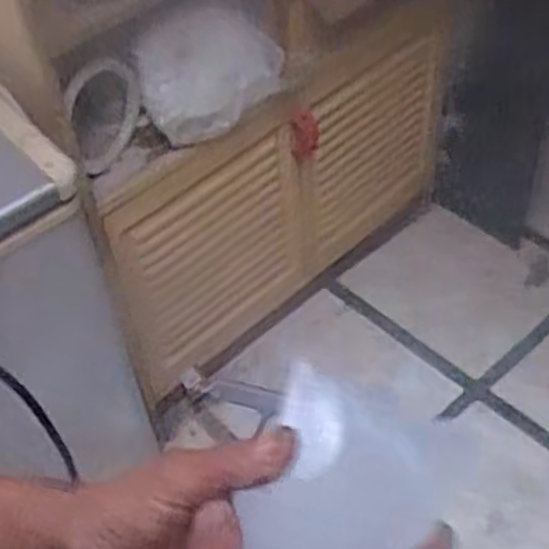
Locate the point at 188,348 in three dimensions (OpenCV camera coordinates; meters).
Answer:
(-0.167, 0.142, 1.579)

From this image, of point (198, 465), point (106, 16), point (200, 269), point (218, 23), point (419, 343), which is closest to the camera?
point (198, 465)

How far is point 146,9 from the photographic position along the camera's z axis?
1203 millimetres

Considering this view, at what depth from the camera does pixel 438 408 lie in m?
1.597

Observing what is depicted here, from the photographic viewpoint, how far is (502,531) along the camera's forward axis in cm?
142.8

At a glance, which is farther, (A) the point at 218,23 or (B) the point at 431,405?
(B) the point at 431,405

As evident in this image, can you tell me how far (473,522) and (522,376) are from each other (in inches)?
13.33

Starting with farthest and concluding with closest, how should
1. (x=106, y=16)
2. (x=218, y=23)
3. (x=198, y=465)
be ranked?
(x=218, y=23)
(x=106, y=16)
(x=198, y=465)

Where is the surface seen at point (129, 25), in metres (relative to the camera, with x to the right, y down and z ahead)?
(-0.213, -0.364, 1.220)

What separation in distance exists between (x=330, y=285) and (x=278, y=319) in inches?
6.42

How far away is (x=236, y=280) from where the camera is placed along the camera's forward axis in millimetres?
1598

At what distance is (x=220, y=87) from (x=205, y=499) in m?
1.023

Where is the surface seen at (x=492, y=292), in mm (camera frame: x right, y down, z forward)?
(476, 40, 1811)

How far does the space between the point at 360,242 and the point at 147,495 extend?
1467 mm

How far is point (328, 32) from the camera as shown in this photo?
4.780ft

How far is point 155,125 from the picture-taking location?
4.239 ft

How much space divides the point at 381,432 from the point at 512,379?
0.983 feet

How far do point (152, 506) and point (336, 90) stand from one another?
1223mm

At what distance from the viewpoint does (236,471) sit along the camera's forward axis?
1.104ft

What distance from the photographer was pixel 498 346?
67.67 inches

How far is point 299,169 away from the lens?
153.9 centimetres

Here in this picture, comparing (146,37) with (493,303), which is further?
(493,303)
